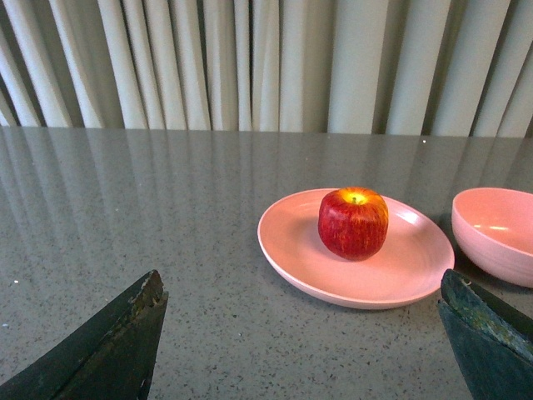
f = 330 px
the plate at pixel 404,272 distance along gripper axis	0.169 metres
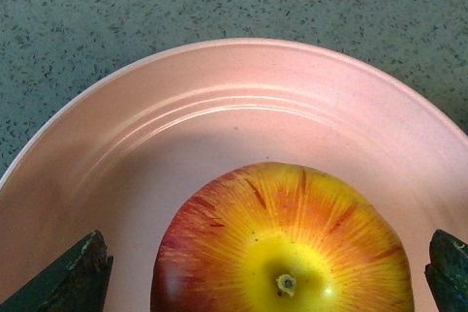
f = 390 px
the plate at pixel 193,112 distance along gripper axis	0.077 metres
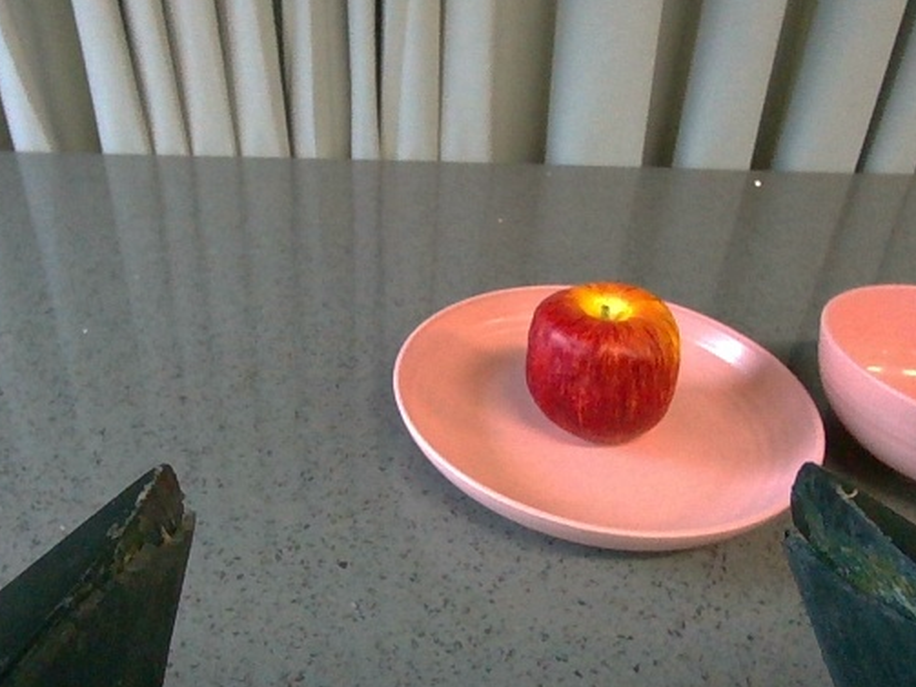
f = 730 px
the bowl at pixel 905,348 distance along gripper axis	0.241 metres
